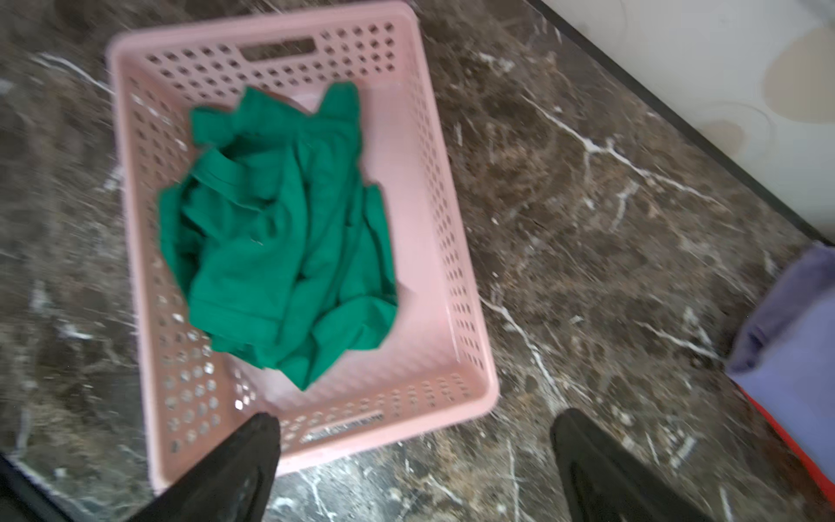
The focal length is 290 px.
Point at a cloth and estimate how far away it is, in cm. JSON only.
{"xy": [276, 247], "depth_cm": 25.6}
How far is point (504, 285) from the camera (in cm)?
32.4
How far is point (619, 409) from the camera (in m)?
0.317
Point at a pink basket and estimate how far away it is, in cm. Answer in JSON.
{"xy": [407, 388], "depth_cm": 28.6}
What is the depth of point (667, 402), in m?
0.323
